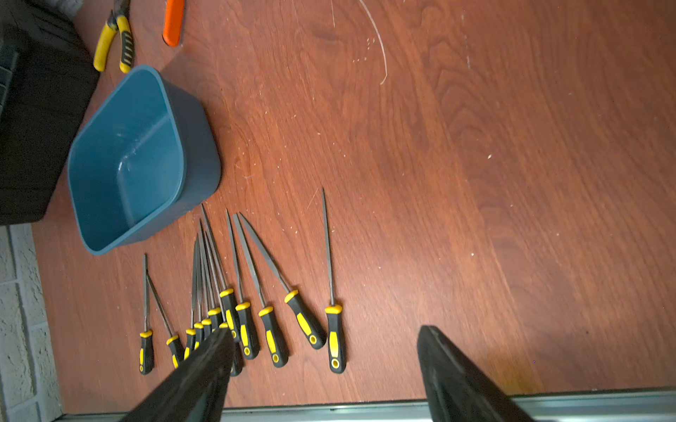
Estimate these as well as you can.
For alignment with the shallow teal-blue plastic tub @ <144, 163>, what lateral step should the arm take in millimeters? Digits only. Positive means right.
-291
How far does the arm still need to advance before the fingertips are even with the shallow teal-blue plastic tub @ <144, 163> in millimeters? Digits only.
295
